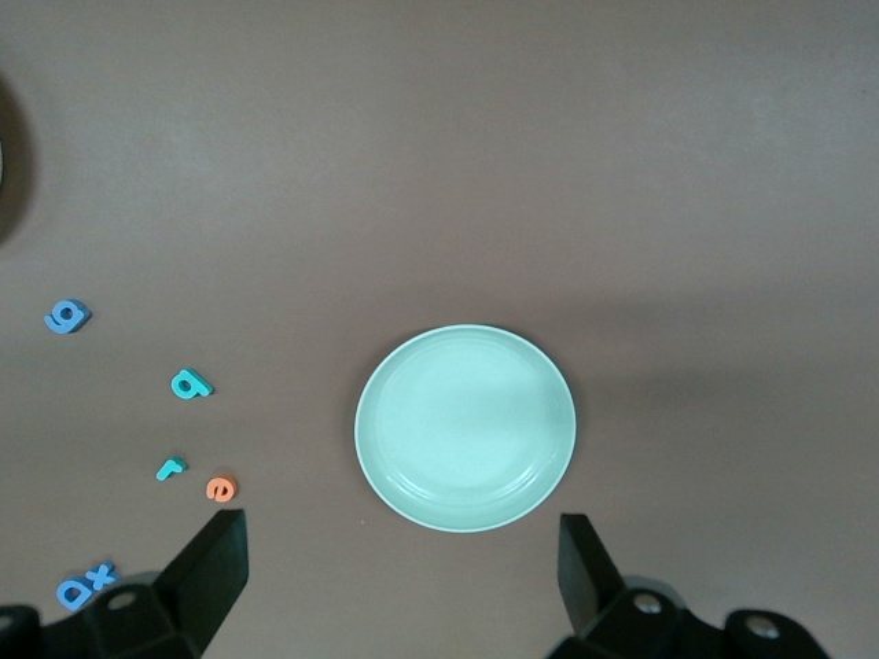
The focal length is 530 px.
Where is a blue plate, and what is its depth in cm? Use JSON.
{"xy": [464, 426], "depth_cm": 49.6}
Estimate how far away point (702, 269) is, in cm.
47.2
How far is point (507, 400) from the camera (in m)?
0.491
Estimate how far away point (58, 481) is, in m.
0.505
